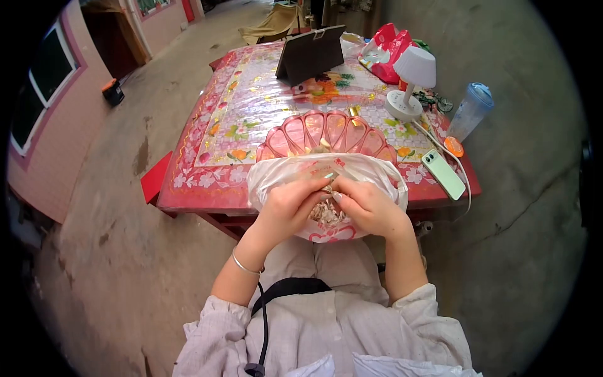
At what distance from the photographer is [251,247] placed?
0.263 meters

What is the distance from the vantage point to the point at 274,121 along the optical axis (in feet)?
1.799

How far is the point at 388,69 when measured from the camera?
0.582 metres

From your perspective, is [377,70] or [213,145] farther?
[377,70]

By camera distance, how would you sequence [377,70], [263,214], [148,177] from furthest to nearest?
1. [148,177]
2. [377,70]
3. [263,214]

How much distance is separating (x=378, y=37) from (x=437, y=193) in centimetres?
70.8

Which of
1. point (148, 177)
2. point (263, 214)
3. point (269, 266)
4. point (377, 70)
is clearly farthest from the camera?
point (148, 177)

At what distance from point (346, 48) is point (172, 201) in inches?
37.00

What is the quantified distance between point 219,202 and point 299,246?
0.238m

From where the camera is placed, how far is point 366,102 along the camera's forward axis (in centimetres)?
57.1

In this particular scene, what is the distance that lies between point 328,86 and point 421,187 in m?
0.452

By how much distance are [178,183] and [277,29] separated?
1.896m

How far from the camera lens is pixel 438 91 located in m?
0.548

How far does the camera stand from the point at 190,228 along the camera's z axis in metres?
0.988

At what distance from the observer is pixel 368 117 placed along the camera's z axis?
0.535m

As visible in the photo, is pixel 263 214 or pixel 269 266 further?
pixel 269 266

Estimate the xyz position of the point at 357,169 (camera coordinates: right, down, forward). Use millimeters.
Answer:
(109, -26, 356)

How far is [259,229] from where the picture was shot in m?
0.257

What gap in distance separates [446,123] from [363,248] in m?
0.520

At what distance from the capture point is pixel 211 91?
2.189 ft

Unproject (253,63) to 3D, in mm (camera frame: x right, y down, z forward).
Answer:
(-217, -549, 752)

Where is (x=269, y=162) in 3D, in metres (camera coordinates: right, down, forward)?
(-0.054, -0.036, 0.336)
